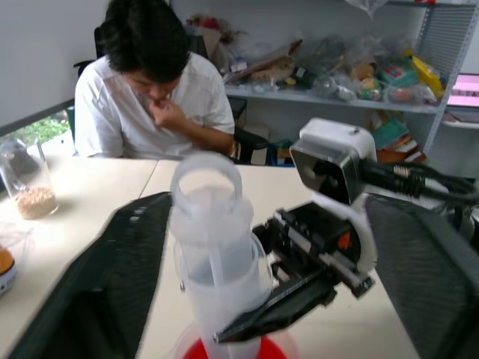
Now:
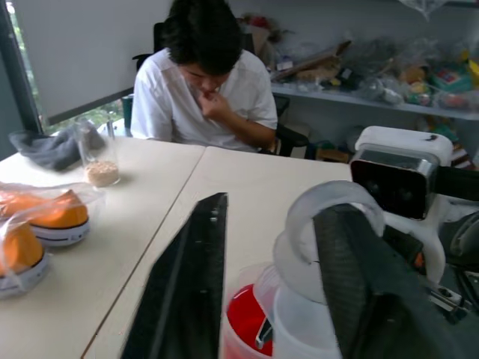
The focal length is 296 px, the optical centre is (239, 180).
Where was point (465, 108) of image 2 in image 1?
[412, 102]
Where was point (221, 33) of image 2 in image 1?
[165, 37]
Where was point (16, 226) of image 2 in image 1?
out of view
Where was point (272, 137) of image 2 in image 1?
[231, 142]
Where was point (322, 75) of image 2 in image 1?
[276, 75]
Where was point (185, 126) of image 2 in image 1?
[136, 138]
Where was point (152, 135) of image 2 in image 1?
[100, 150]
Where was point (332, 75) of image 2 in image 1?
[287, 75]
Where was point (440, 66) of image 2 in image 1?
[387, 62]
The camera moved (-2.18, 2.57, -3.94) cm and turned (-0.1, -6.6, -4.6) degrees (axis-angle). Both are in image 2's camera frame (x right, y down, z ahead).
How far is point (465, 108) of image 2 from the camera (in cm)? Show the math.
Same point in image 1: (412, 102)
Lens distortion: small
With the camera's turn undone = (412, 102) rotated by (0.1, 6.6, 4.6) degrees = (468, 112)
Disparity in y = 112 − 108 = 4 px, too small to triangulate
Estimated depth ≈ 136.5 cm
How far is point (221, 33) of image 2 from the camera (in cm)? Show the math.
Same point in image 1: (165, 37)
Lens distortion: small
With the camera's turn undone = (165, 37) rotated by (0.1, 6.6, 4.6) degrees = (212, 35)
Disparity in x = 212 − 221 = -9 px, too small to triangulate
Estimated depth ≈ 77.9 cm
